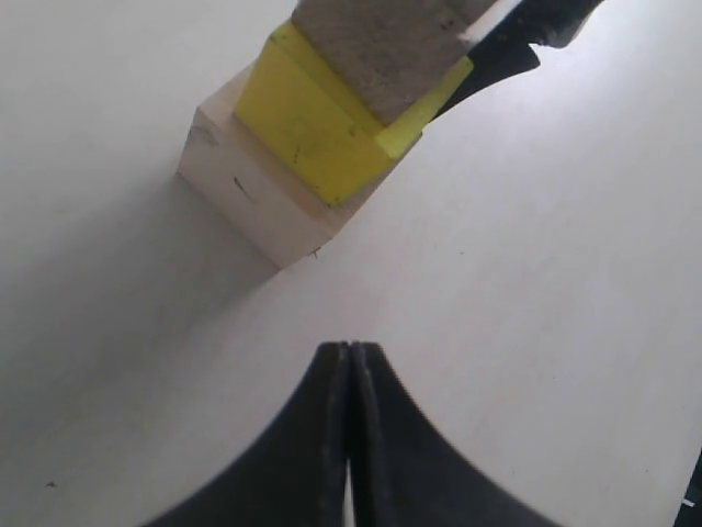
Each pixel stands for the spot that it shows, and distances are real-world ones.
Point column 580, row 415 lies at a distance from point column 142, row 463 of about 10.9 inches.
Comparing how far point column 404, row 345 and point column 142, row 463 are from the camera, the farther is point column 404, row 345.
Relative to the camera, point column 500, row 459 sits at a depth of 13.2 inches.
From the viewpoint of this photo, point column 415, row 352 is 13.0 inches away.
By my estimate, point column 58, row 488 is 9.5 inches from the camera.
The distance of point column 233, row 231 from point column 415, row 352 is about 5.2 inches.
Looking through the camera, point column 233, row 231 is about 11.9 inches away.
Looking through the camera, point column 580, row 415 is about 14.5 inches away.
